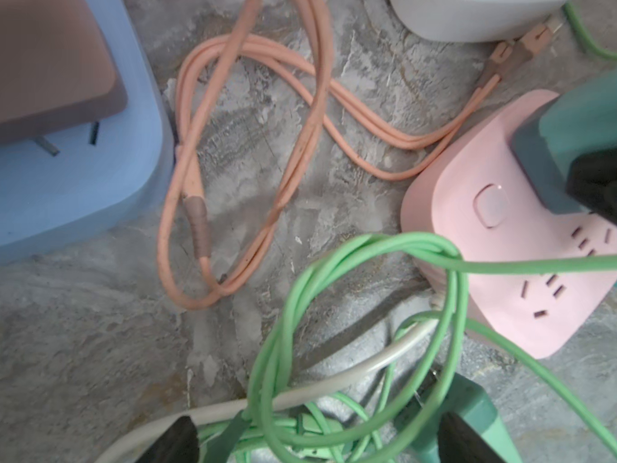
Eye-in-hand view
The green plug @ (466, 400) lies roughly 78 mm from the fingertips.
